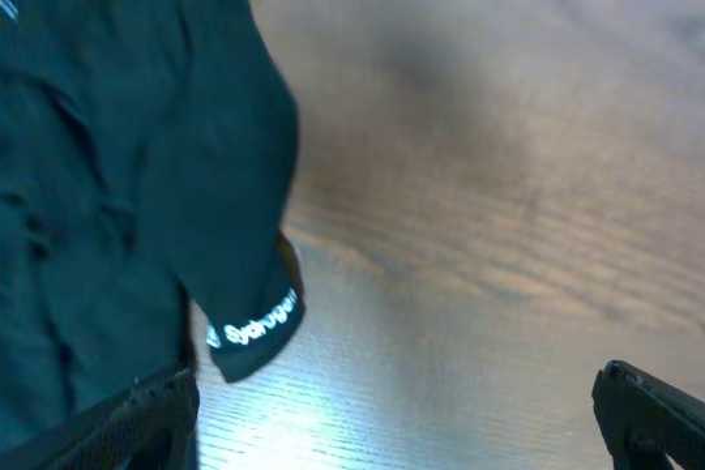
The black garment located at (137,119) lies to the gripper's left.
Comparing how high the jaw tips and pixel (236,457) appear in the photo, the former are higher.
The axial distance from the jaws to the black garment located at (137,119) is 198 millimeters.
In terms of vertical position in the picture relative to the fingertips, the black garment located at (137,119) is further up.
